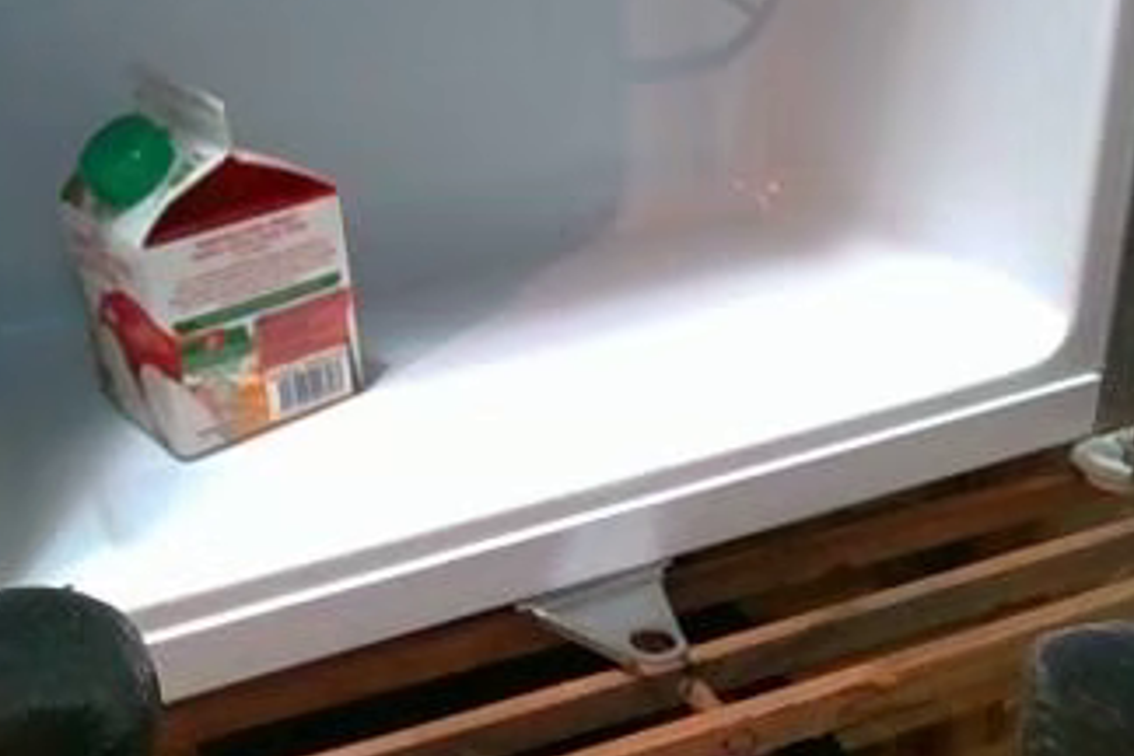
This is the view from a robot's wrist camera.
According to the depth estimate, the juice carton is 41.9 cm from the camera.
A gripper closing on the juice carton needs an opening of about 8.2 cm.
